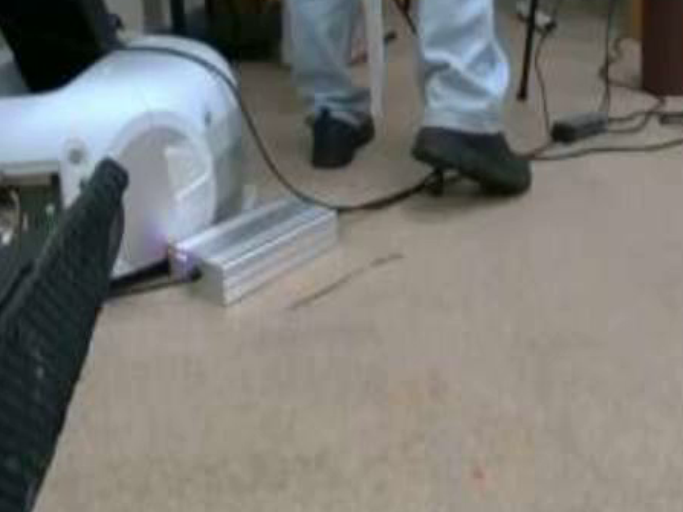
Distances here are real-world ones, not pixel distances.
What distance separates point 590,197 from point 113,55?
2.751ft

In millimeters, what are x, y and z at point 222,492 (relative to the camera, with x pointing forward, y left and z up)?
(770, 116, -176)

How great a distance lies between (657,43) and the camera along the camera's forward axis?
6.261 feet

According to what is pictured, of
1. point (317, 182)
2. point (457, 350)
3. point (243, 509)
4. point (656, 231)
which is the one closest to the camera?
point (243, 509)

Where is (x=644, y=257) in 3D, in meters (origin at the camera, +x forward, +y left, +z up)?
(1.143, -0.468, -0.001)

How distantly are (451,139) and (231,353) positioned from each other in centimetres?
50.2

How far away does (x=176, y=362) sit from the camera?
0.977 meters

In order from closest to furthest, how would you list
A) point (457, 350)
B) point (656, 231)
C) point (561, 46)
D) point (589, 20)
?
point (457, 350)
point (656, 231)
point (561, 46)
point (589, 20)

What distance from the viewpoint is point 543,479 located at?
2.467 ft

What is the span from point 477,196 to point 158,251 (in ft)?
1.910

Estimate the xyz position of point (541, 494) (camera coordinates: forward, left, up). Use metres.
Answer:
(0.735, -0.196, -0.174)

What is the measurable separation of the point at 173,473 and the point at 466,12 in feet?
2.480

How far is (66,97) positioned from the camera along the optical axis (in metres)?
1.073

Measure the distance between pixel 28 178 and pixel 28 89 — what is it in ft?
0.772

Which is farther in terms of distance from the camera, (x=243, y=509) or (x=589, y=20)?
(x=589, y=20)

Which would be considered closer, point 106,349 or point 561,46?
point 106,349

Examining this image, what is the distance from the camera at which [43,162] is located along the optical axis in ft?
3.442

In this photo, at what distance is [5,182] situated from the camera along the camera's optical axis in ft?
3.492

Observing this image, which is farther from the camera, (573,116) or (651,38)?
(651,38)

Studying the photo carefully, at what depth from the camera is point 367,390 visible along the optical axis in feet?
2.961

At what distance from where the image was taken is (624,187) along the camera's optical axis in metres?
1.398

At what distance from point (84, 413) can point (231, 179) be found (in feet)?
1.412

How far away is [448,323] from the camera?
3.333 ft
